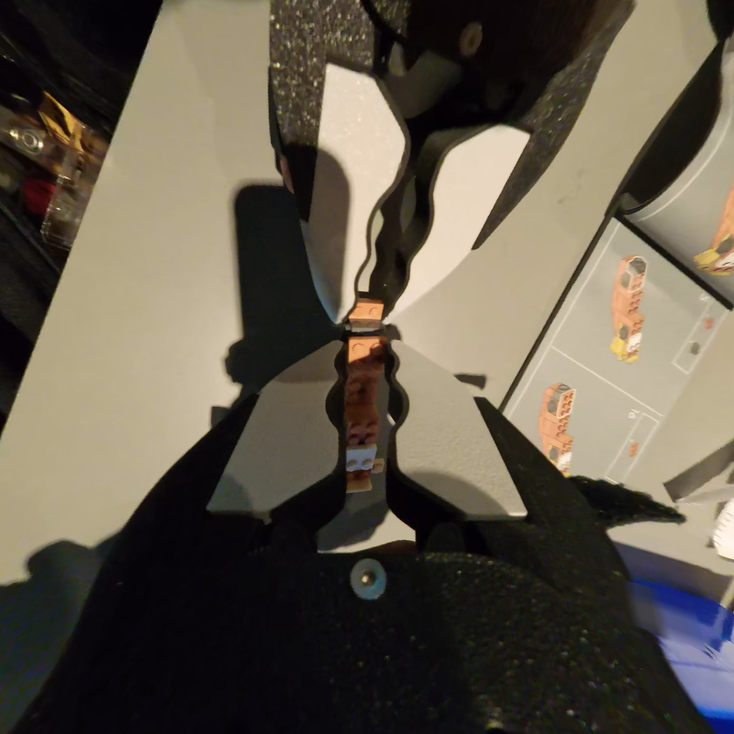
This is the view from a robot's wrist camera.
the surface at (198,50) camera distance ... 0.144m
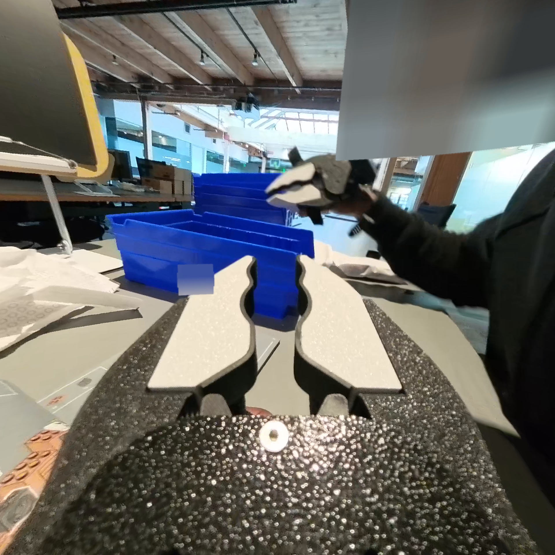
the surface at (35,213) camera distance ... 1.294m
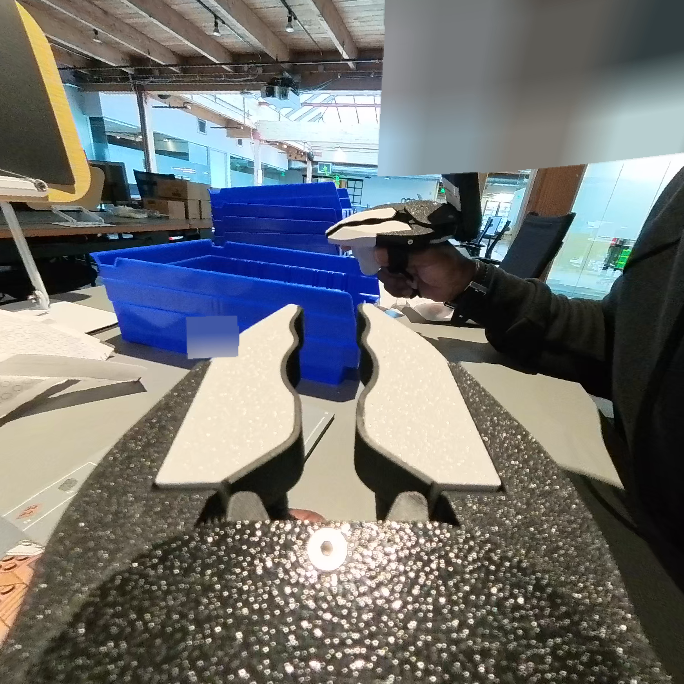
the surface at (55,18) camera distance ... 4.299m
